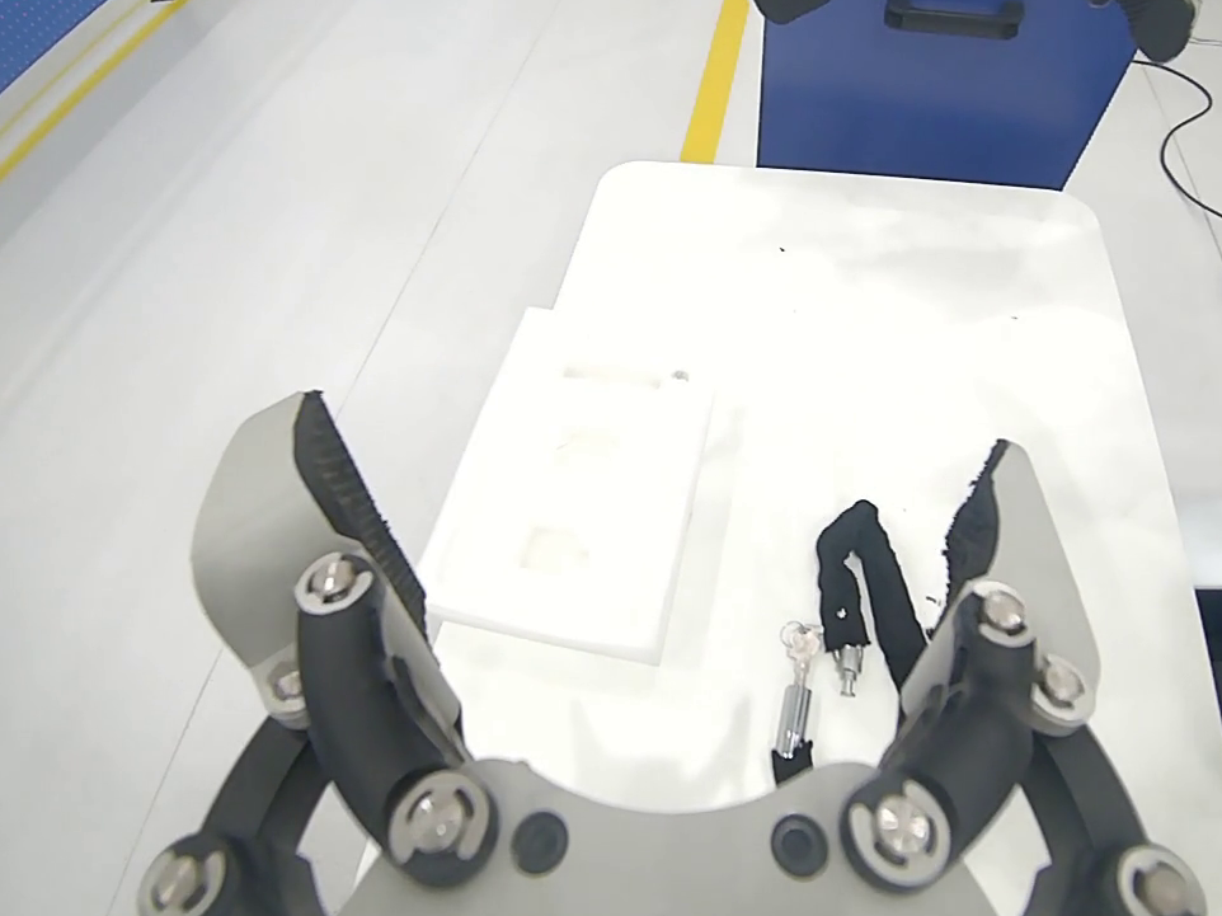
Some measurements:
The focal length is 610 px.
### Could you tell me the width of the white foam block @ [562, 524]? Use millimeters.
199 mm, roughly.

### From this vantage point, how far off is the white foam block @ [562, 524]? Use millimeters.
Depth: 494 mm.

